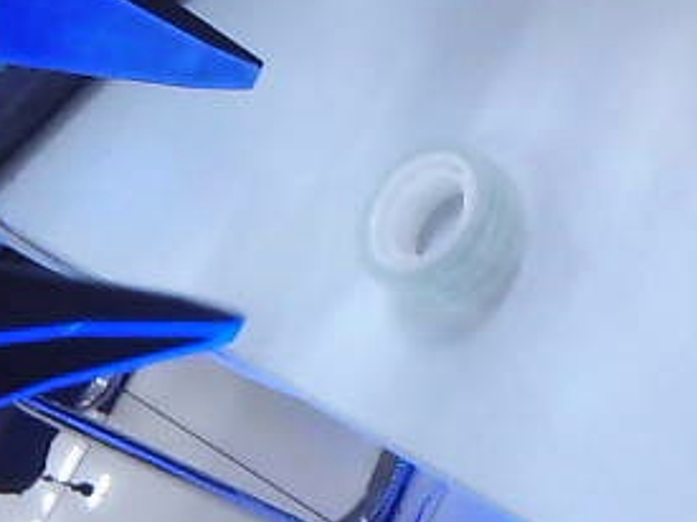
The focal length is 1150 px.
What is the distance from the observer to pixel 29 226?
1.600 ft

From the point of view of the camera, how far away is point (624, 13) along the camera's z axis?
32.1cm

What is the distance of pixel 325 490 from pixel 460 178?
1.101 m

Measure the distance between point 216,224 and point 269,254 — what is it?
0.034 meters

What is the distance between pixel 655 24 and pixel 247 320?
0.516 ft

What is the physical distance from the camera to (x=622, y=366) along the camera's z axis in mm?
275

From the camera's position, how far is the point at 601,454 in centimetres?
26.9

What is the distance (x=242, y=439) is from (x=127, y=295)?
4.156 feet

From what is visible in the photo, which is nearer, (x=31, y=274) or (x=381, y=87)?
(x=31, y=274)

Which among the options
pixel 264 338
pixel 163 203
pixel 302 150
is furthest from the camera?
pixel 163 203

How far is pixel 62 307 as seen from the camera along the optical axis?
0.247 meters

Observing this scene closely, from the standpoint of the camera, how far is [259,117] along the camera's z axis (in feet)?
1.368

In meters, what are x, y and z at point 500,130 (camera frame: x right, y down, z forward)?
(0.044, -0.038, 0.335)

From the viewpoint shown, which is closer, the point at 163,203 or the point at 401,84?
the point at 401,84

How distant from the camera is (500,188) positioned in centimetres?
31.3

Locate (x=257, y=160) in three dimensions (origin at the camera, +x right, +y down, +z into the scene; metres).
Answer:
(-0.031, -0.035, 0.407)

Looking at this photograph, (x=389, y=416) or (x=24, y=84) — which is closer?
(x=389, y=416)

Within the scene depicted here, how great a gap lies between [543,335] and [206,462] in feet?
4.194

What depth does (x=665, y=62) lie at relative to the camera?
11.97 inches

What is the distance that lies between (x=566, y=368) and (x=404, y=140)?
4.19 inches

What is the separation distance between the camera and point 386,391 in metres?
0.322

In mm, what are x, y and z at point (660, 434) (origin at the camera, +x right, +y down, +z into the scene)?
(71, 40, 261)

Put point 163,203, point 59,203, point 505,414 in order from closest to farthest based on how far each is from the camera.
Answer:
1. point 505,414
2. point 163,203
3. point 59,203
